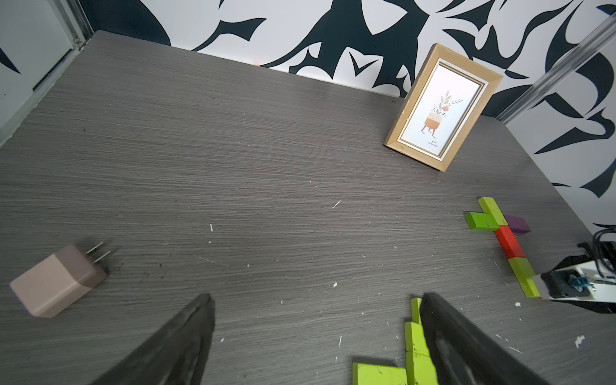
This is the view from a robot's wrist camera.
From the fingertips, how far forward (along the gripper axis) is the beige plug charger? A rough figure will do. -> 3 inches.
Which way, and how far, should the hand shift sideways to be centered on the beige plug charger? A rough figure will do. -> 9 inches left.
